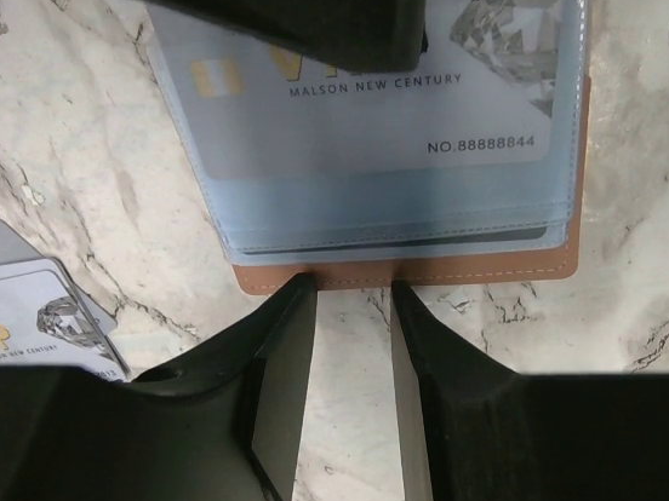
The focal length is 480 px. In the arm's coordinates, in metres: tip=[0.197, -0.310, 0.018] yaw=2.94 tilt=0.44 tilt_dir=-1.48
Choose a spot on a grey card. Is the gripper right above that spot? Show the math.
Grey card: pixel (0, 246)
Spot straight below the gripper: (350, 288)
Error right in the image ≈ -0.122 m
Error up in the image ≈ 0.008 m
Image right, in the arm's axes = (cos(yaw), sin(yaw)) = (cos(2.94), sin(2.94)) = (-0.980, 0.200)
Image up, in the arm's axes = (-sin(yaw), cos(yaw)) = (-0.200, -0.980)
Move = error right · image right + error up · image up = -0.122 · (-0.980, 0.200) + 0.008 · (-0.200, -0.980) = (0.118, -0.032) m
New position = tip + move = (0.197, -0.310) + (0.118, -0.032) = (0.315, -0.342) m
Length of the move = √(0.118² + (-0.032)²) = 0.122 m
Lined up (within 0.02 m)? 0.122 ≥ 0.02, so no
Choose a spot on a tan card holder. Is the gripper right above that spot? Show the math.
Tan card holder: pixel (558, 263)
Spot straight below the gripper: (350, 288)
Error right in the image ≈ 0.062 m
Error up in the image ≈ 0.014 m
Image right, in the arm's axes = (cos(yaw), sin(yaw)) = (cos(2.94), sin(2.94)) = (-0.980, 0.200)
Image up, in the arm's axes = (-sin(yaw), cos(yaw)) = (-0.200, -0.980)
Move = error right · image right + error up · image up = 0.062 · (-0.980, 0.200) + 0.014 · (-0.200, -0.980) = (-0.064, -0.001) m
New position = tip + move = (0.197, -0.310) + (-0.064, -0.001) = (0.133, -0.311) m
Length of the move = √((-0.064)² + (-0.001)²) = 0.064 m
Lined up (within 0.02 m)? 0.064 ≥ 0.02, so no
